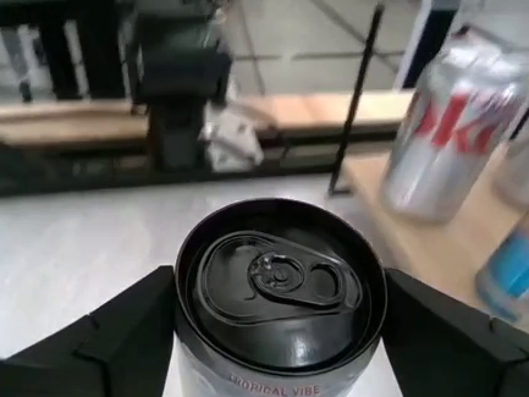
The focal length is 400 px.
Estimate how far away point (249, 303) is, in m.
0.10
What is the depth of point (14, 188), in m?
0.38
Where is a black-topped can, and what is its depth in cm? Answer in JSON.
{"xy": [280, 277], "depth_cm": 11.2}
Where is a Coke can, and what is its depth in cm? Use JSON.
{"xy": [468, 98], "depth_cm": 24.5}
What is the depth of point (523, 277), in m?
0.24
